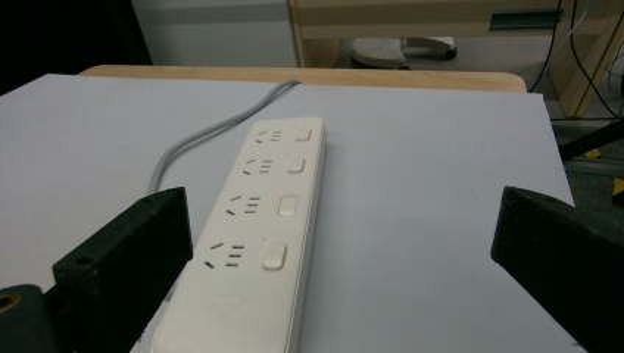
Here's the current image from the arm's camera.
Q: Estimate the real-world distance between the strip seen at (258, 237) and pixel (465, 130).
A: 220 mm
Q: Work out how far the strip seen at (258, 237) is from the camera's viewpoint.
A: 199 mm
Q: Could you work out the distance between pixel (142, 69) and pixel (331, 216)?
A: 551 mm
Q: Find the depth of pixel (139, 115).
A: 418 mm
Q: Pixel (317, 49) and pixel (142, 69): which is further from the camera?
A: pixel (317, 49)
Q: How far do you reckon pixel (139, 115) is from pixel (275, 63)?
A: 1200 mm
